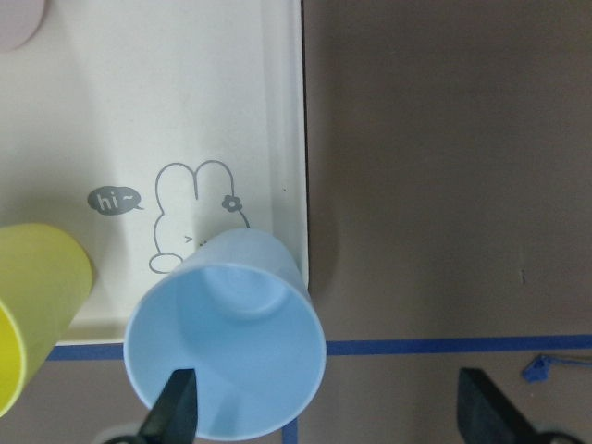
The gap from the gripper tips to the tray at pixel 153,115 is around 15.5 cm.
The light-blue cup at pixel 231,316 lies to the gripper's left.
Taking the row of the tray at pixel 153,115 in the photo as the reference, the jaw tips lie below it.
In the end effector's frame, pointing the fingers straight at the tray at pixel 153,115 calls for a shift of 8.8 cm to the left and 10.6 cm up.
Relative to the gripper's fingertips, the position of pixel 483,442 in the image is lower.
